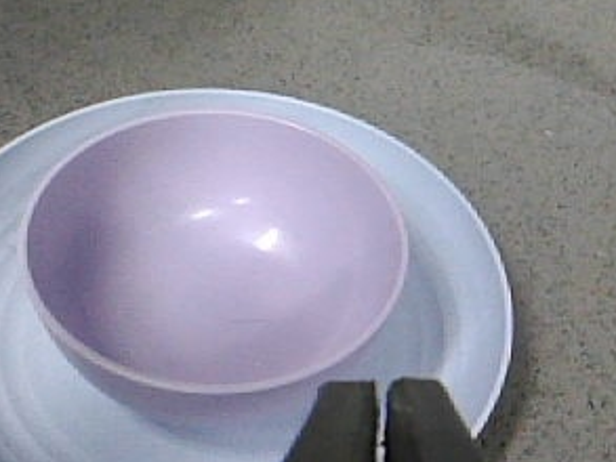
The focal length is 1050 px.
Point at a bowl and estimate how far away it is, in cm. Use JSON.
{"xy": [215, 257], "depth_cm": 42.0}
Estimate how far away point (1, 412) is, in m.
0.360
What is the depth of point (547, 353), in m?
0.425
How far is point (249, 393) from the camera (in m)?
0.325
